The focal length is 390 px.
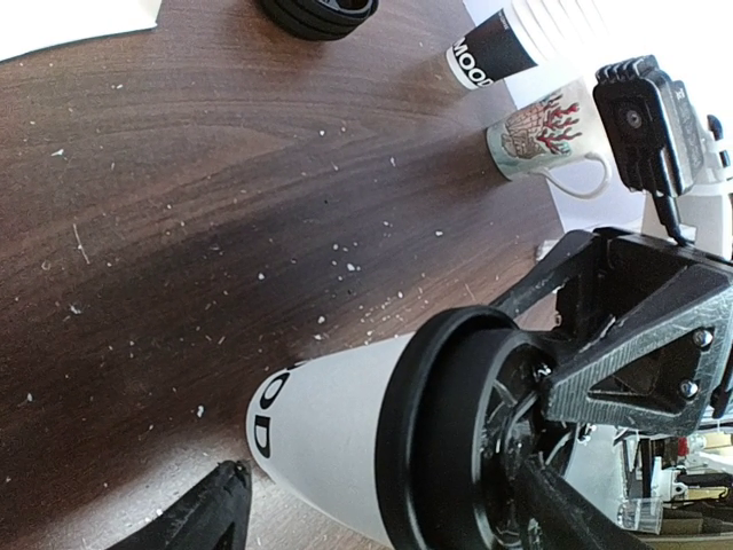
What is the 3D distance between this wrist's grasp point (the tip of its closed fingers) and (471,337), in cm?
4.8

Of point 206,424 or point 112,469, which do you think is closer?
point 112,469

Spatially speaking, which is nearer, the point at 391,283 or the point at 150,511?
the point at 150,511

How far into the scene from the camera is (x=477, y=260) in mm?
342

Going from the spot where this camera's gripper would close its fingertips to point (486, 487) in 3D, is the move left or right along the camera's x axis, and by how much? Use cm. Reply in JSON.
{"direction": "right", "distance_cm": 2.6}

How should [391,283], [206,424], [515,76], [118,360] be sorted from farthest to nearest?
1. [515,76]
2. [391,283]
3. [206,424]
4. [118,360]

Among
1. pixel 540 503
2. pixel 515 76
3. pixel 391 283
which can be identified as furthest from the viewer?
pixel 515 76

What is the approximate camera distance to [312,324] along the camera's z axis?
8.02 inches

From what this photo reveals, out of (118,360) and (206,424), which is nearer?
(118,360)

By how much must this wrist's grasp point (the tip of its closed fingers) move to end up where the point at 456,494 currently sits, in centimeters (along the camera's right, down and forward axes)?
(1.7, -0.5, -1.5)

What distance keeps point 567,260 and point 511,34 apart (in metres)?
0.322

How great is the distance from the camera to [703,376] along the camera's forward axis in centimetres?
10.3

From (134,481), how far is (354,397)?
0.345 ft

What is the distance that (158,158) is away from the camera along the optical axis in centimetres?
15.7

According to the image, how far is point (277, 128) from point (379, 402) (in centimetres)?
18.0

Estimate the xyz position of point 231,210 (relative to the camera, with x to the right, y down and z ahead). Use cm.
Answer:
(-7.3, -3.8, 18.2)

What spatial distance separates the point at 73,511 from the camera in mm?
100

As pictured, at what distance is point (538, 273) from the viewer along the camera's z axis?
15.8 cm

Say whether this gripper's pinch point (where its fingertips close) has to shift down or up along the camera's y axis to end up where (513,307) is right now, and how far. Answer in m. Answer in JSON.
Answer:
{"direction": "up", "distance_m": 0.043}

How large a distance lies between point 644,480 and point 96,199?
1423mm

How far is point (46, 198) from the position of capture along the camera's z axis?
0.383 feet

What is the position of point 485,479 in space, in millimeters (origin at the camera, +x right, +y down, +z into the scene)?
(26, 47, 84)

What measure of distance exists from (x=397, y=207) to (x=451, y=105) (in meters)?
0.184

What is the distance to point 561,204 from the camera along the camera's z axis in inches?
23.13

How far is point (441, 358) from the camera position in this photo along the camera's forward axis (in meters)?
0.101

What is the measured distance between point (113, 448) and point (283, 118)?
199mm

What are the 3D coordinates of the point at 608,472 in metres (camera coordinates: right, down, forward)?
(0.430, 0.346, 0.571)
